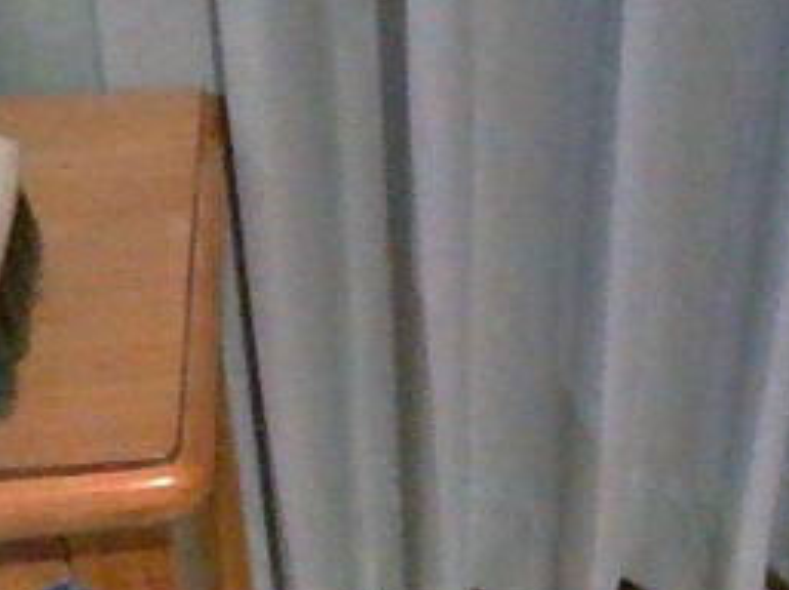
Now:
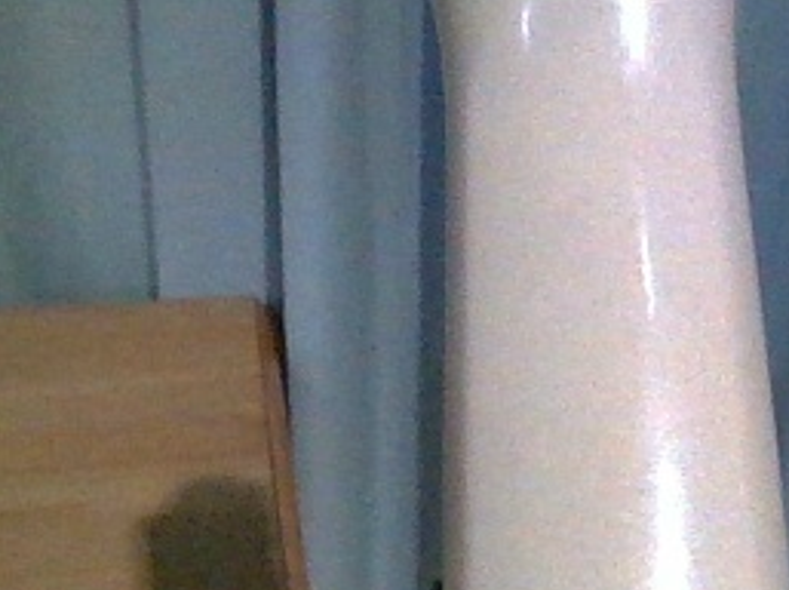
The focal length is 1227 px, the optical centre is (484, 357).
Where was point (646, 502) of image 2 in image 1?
out of view
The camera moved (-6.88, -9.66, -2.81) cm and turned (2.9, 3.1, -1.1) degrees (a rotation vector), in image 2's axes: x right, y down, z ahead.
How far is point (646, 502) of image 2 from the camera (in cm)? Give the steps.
In image 1: out of view, so can't triangulate
Estimated depth: about 7.6 cm
